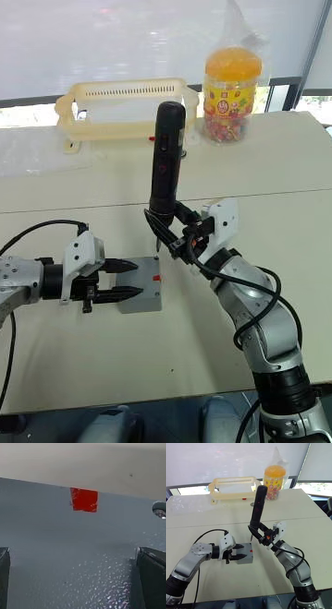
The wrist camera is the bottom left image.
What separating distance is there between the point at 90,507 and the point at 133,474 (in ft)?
0.324

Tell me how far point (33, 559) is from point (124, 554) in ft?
0.095

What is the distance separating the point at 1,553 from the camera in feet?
0.284

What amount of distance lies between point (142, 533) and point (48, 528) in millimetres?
31

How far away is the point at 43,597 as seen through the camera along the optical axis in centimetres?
9.8

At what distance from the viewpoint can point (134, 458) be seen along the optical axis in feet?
0.732

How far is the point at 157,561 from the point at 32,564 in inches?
1.58

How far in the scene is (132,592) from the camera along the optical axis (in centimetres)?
9.5

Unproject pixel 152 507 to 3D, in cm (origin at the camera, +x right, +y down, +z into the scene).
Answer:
(2.4, -0.6, 11.8)

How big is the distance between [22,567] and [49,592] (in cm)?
1.2

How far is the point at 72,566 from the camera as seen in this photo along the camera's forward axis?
10.8 cm

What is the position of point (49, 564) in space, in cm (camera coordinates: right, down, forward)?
(-1.1, 1.2, 10.7)

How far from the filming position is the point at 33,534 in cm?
11.2

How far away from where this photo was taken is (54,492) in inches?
4.87

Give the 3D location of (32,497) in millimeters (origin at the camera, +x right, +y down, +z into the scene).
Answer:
(-19, -10, 121)

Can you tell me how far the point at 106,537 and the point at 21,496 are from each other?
3.5 centimetres

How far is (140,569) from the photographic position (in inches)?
3.87

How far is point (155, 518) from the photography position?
0.114 m
